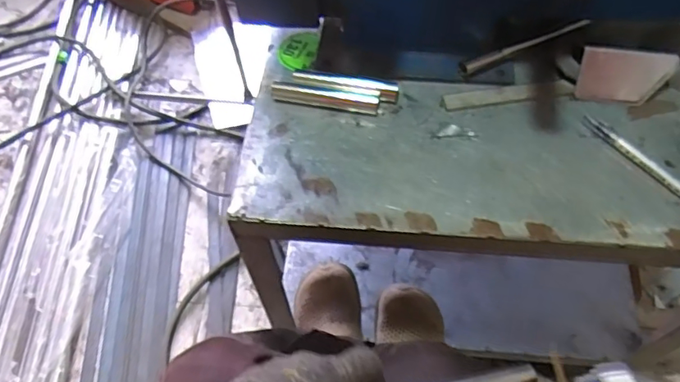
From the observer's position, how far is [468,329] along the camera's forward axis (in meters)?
0.89

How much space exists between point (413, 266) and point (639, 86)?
475 millimetres

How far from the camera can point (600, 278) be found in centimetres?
91.4

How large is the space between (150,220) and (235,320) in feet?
1.00

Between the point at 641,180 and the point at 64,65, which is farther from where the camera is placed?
the point at 64,65

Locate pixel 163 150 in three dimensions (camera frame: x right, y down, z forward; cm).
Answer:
(-41.4, -9.5, 125.8)

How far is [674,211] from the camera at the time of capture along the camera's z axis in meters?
0.55

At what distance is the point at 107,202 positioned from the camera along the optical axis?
117.8 cm

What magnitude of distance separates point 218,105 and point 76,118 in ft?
1.10

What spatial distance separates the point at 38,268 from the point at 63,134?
340 millimetres

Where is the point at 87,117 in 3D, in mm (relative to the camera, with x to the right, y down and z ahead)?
(-608, -176, 1290)

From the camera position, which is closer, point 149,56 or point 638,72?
point 638,72

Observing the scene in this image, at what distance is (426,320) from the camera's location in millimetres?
834

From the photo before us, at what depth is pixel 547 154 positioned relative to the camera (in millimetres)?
595

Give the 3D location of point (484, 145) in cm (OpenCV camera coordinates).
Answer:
(16.3, -5.1, 60.2)

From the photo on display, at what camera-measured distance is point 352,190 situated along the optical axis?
57.7cm

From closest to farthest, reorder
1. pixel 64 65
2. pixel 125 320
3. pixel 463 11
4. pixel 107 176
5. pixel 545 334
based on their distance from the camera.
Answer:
pixel 463 11
pixel 545 334
pixel 125 320
pixel 107 176
pixel 64 65

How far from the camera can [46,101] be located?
133.7 centimetres

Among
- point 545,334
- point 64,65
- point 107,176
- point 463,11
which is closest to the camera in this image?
point 463,11

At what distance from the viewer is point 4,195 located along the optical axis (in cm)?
120.3

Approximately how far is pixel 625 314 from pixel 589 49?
50.6 centimetres

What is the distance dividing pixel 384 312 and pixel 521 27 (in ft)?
1.51
